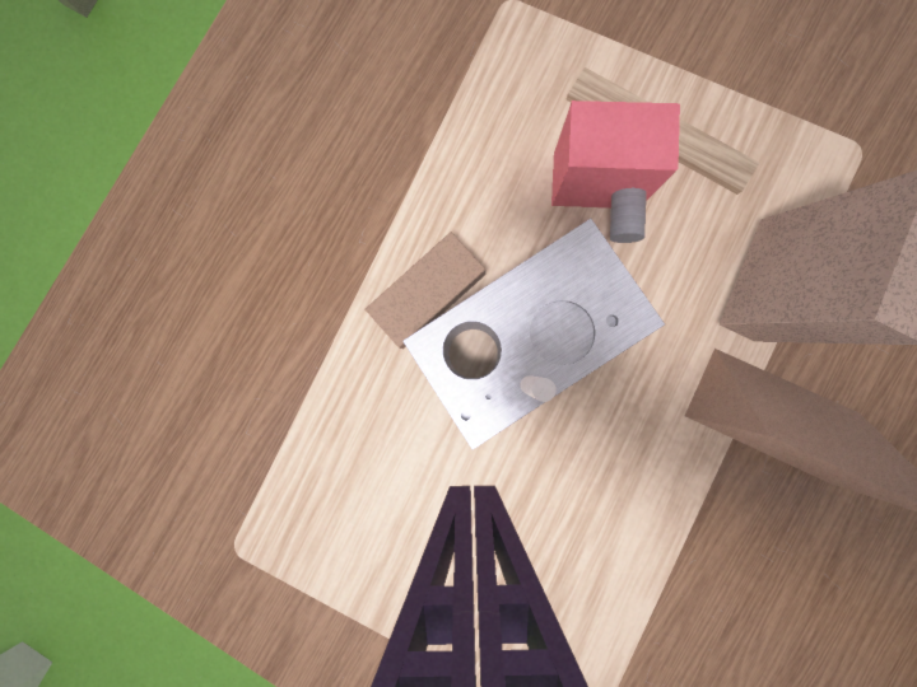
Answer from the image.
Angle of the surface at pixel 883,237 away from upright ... 12 degrees
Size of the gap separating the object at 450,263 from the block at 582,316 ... 0.5 cm
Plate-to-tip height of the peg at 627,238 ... 3.6 cm
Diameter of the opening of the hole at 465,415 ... 0.8 cm
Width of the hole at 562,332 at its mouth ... 4.6 cm
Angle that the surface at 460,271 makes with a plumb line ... 90 degrees
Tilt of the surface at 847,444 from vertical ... 30 degrees
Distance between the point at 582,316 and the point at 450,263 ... 11.8 cm
